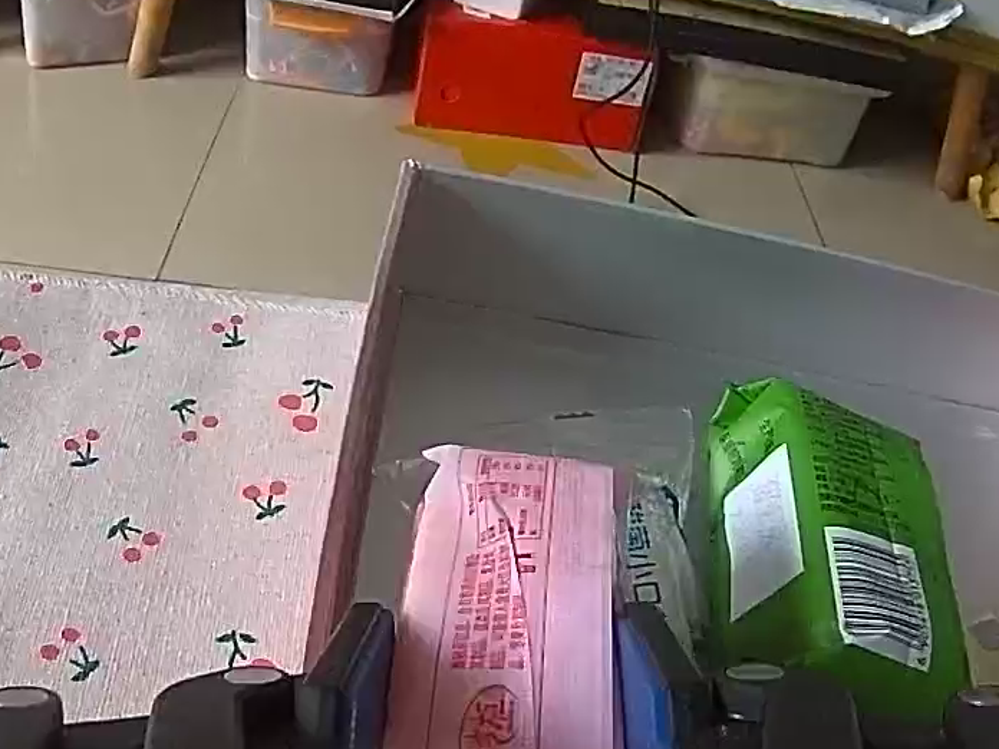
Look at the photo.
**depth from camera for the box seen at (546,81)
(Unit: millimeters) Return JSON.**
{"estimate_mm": 978}

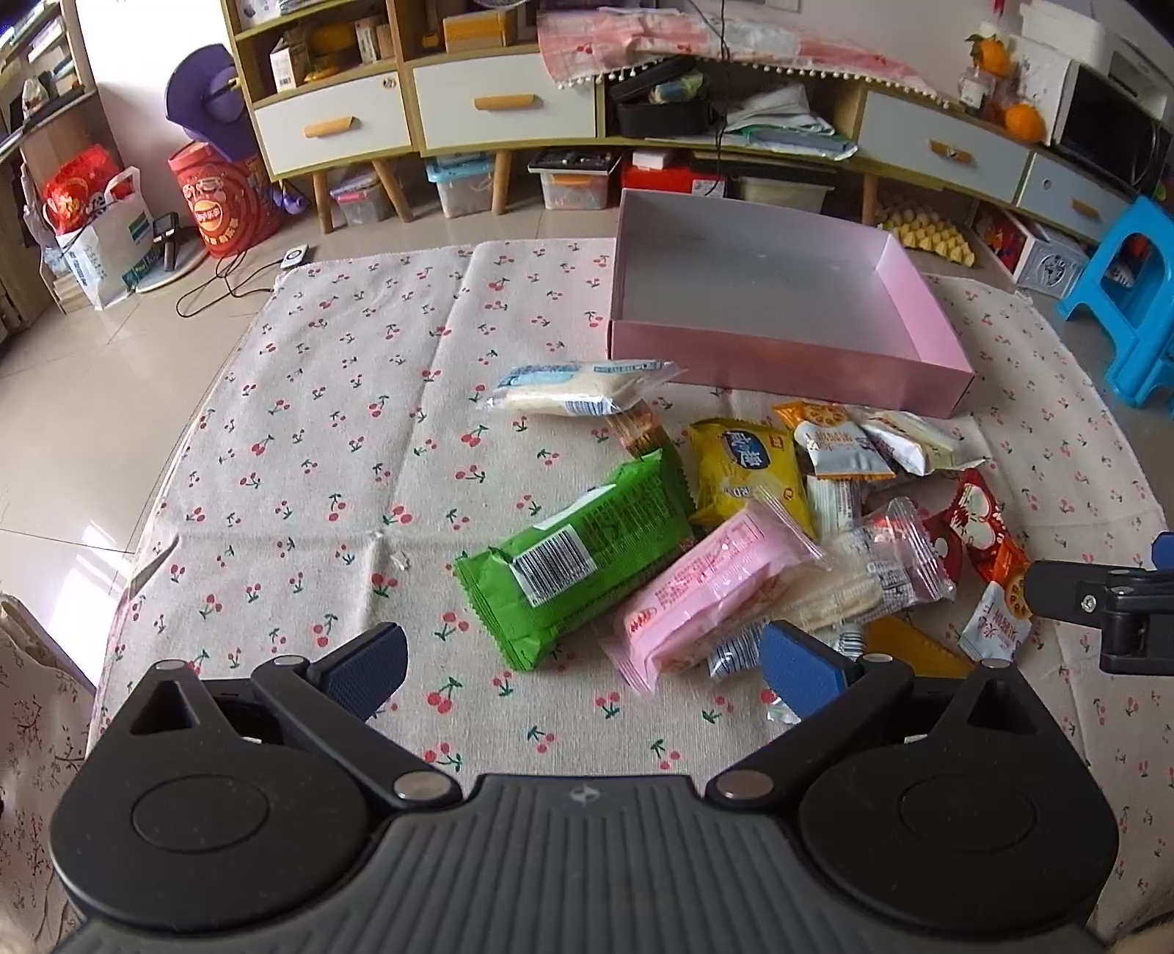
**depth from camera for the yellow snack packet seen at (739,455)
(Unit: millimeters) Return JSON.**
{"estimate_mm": 271}

